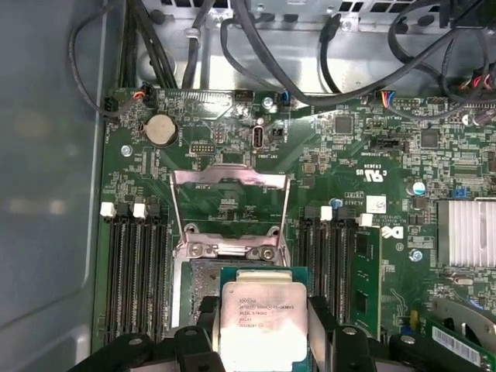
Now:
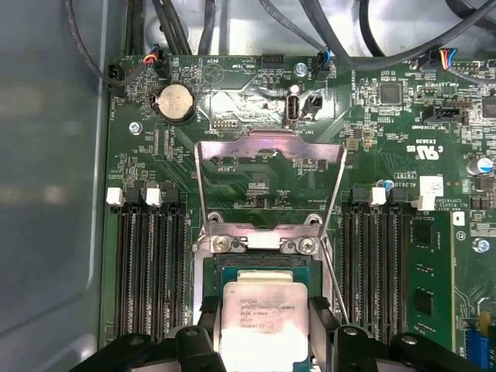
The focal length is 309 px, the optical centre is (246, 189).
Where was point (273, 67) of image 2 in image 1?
[244, 100]
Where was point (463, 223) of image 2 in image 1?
[401, 236]
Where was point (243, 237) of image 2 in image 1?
[215, 245]
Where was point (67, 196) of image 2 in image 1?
[68, 209]
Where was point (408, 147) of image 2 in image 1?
[357, 171]
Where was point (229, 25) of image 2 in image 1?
[209, 60]
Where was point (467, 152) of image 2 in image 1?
[407, 176]
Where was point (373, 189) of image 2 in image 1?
[322, 207]
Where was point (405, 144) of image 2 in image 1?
[355, 168]
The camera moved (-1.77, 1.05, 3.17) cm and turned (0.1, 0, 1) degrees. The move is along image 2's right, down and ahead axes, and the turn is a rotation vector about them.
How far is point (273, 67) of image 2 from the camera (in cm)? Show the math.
Same point in image 1: (244, 100)
Lens distortion: small
Without the rotation = (244, 100) rotated by (-0.1, 0, -1) degrees = (242, 101)
Shift in y = 101 - 67 = 34 px
Pixels from centre = 101 - 189 = -88 px
Depth = (focal length × move down - pixels from centre × move ahead) / shift = (309 × 1.05 - (-88) × 3.17) / 34 = (324.45 - (-278.96)) / 34 = 603.41 / 34 = 17.7 cm
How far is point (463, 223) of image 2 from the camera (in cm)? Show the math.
Same point in image 1: (401, 236)
Lens distortion: small
Without the rotation = (401, 236) rotated by (-0.1, 0, -1) degrees = (402, 234)
Shift in x = 402 - 463 = -61 px
Pixels from centre = 402 - 246 = 156 px
Depth = (focal length × move right - pixels from centre × move ahead) / shift = (309 × (-1.77) - 156 × 3.17) / (-61) = (-546.93 - 494.52) / (-61) = -1041.45 / (-61) = 17.1 cm
